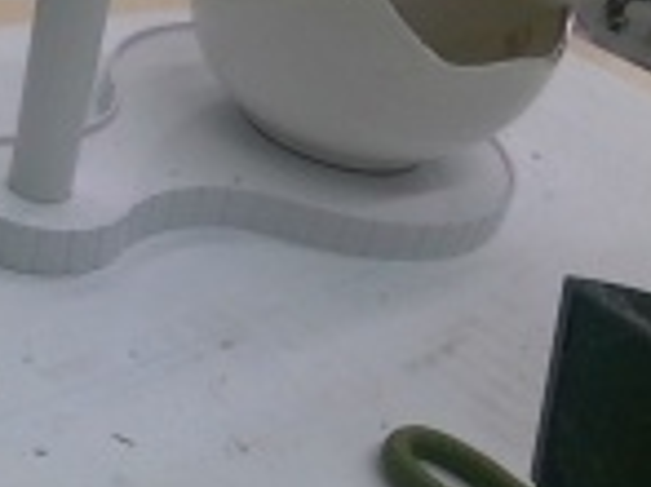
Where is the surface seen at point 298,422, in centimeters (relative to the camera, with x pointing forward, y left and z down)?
(25.6, 0.8, 4.8)

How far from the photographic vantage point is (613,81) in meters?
0.619

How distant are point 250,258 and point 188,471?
10.4cm

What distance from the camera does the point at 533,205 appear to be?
1.404ft

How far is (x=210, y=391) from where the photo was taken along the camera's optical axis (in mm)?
255

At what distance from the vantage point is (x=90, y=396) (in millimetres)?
236

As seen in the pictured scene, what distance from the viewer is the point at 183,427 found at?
0.785ft

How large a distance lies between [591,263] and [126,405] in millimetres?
220

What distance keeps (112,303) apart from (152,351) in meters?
0.023

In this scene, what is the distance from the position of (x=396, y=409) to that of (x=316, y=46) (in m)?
0.120

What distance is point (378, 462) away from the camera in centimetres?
25.4

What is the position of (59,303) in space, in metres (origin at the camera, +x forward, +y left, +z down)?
(0.264, 0.075, 0.017)

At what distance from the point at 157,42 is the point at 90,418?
0.760ft

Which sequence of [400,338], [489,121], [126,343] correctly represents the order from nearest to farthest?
[126,343] → [400,338] → [489,121]

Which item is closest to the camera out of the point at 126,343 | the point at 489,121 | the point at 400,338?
the point at 126,343

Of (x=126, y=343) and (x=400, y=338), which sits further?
(x=400, y=338)

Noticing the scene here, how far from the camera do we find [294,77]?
32.9 centimetres

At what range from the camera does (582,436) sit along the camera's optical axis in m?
0.103

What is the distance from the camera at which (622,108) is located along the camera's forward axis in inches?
22.83

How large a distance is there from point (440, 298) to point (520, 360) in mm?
33

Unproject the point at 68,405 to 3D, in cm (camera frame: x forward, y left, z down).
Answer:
(23.1, 6.4, 4.0)
